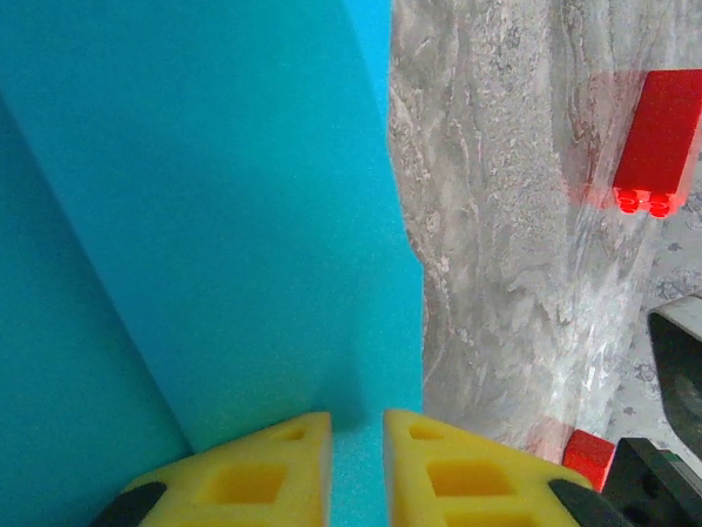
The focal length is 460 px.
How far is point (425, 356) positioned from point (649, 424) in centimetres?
63.0

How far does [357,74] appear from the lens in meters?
0.077

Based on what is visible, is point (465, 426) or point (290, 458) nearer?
point (290, 458)

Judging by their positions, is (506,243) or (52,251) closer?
(52,251)

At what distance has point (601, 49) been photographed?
193 millimetres

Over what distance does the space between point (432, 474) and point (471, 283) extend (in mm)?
82

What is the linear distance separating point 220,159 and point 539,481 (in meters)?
0.061

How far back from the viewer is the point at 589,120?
8.01 inches

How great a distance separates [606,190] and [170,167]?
0.873 ft

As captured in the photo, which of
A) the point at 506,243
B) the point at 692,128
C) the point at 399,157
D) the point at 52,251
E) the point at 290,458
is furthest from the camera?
the point at 692,128

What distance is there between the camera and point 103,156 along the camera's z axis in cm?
5.1

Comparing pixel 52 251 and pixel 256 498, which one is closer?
pixel 52 251

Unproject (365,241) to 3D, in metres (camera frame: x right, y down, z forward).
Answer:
(0.003, -0.004, 0.086)

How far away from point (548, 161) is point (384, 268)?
11.5 cm

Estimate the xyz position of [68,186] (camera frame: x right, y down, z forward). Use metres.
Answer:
(-0.031, -0.008, 0.049)

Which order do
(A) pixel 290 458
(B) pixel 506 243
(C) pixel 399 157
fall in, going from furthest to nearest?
(B) pixel 506 243, (C) pixel 399 157, (A) pixel 290 458

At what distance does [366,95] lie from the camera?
3.15 inches

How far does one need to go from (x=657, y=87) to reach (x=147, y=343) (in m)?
0.318

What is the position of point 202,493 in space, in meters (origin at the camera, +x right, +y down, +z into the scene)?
(-0.020, 0.031, 0.062)

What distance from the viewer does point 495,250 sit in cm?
15.3

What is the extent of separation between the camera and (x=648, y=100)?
27.2 centimetres

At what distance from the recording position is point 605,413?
0.529 metres

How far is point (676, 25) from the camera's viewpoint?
1.020ft
